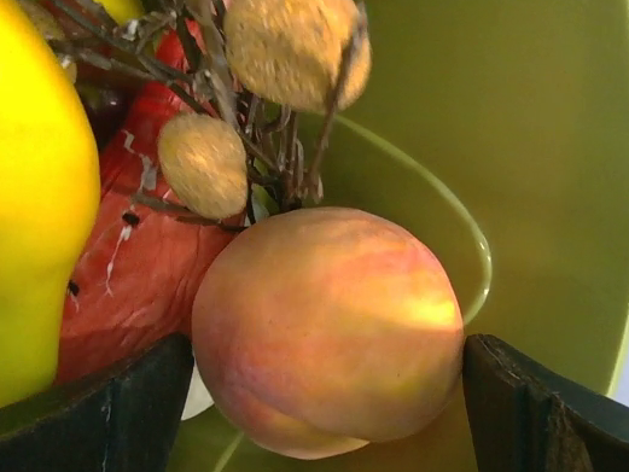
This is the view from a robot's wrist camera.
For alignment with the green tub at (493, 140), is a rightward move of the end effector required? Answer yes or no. yes
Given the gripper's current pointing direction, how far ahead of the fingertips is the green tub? About 1.1 inches, forward only.
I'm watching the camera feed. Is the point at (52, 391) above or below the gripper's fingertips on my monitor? In the image, the point at (52, 391) is below the gripper's fingertips.
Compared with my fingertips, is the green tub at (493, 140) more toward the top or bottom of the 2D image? The green tub at (493, 140) is closer to the top edge than the fingertips.
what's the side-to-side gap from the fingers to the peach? Approximately 0.1 inches to the right.
